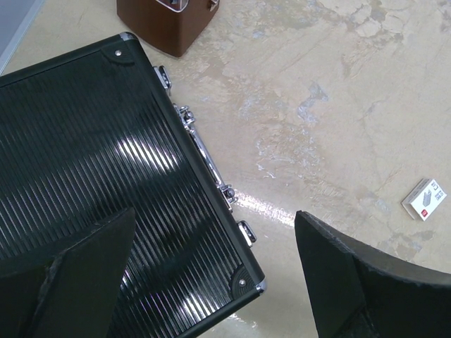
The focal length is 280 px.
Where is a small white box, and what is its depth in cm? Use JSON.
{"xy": [428, 195], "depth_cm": 36.3}
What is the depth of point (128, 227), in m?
0.137
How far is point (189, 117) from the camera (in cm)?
29.1
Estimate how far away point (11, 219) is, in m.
0.231
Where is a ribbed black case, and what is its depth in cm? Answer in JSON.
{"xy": [96, 144], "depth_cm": 25.1}
